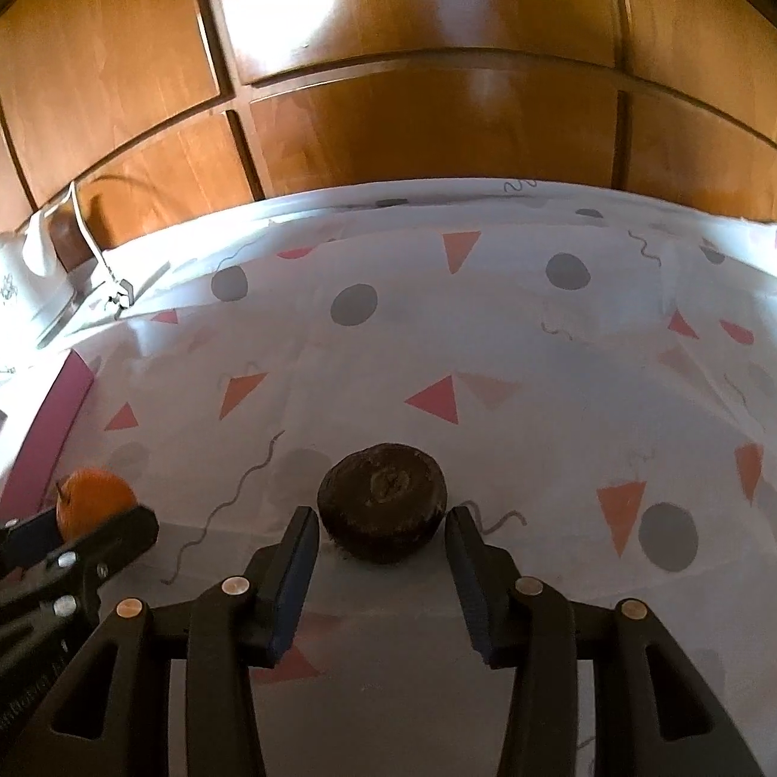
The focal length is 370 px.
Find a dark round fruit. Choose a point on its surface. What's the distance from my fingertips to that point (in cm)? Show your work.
Where the fingertips would meet: at (384, 518), depth: about 12.9 cm
Dark round fruit: at (381, 502), depth: about 11.7 cm
Forward = object depth - fingertip depth = 11.7 - 12.9 = -1.2 cm
Right of the fingertips: about -0.1 cm
Down from the fingertips: about -0.9 cm
Straight-line distance = sqrt(forward^2 + right^2 + down^2) = sqrt((-1.2)^2 + (-0.1)^2 + (-0.9)^2) = 1.5 cm
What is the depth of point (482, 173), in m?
0.30
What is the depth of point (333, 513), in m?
0.12
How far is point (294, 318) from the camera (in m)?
0.22
